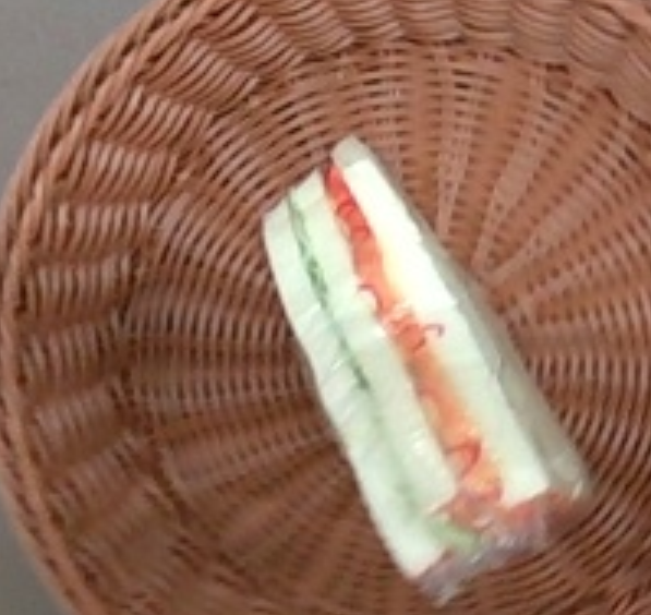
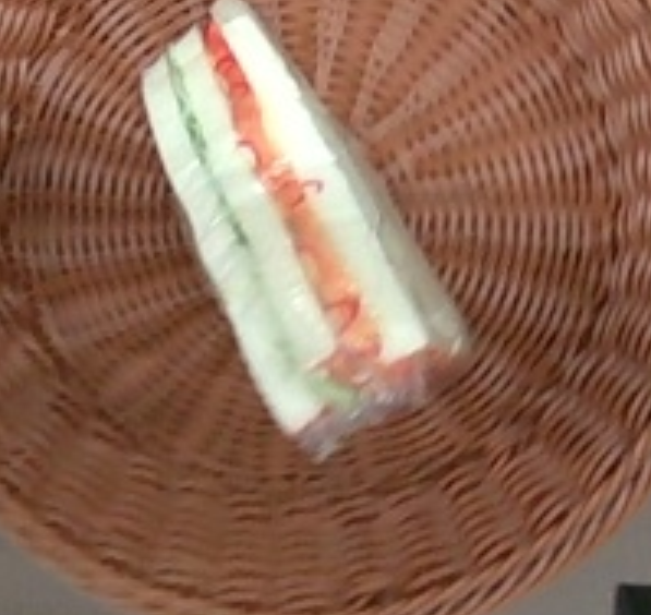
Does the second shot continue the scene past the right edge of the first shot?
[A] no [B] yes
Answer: [B] yes
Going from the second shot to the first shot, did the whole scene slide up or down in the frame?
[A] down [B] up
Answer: [A] down
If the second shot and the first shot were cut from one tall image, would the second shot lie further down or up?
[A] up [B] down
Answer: [B] down
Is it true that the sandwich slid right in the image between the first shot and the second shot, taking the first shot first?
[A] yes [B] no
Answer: [B] no
